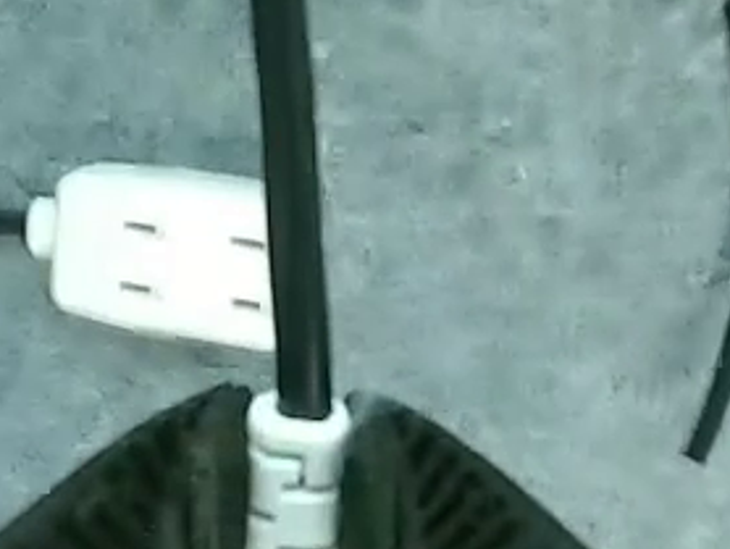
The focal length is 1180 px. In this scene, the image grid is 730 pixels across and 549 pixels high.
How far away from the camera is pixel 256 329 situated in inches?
8.77

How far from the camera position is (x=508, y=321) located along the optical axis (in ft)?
0.78

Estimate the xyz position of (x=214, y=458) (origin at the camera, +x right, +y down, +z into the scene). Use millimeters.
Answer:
(-15, 18, 117)

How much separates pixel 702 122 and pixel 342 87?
0.07m

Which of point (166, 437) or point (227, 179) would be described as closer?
point (166, 437)

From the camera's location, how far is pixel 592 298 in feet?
0.78

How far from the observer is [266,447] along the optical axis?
12.3cm

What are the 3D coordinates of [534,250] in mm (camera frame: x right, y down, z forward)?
(34, -5, 235)

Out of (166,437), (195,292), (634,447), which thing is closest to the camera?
(166,437)

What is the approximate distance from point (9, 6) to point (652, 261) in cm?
13.6

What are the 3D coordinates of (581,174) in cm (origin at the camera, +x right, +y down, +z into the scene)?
(4.2, -2.0, 23.0)

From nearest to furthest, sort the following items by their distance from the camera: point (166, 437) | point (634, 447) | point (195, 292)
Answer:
point (166, 437), point (195, 292), point (634, 447)

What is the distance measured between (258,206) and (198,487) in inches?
4.25

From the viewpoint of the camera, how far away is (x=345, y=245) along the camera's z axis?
0.24m

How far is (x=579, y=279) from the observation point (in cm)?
23.5

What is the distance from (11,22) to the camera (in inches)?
9.12

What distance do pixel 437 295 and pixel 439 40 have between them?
0.167 feet

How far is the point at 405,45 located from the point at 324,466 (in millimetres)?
122

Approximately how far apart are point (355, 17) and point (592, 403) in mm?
91

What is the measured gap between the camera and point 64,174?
239mm

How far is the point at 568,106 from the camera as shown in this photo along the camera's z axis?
22.7cm

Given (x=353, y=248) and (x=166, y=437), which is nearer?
(x=166, y=437)

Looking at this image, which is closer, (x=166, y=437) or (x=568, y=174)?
(x=166, y=437)
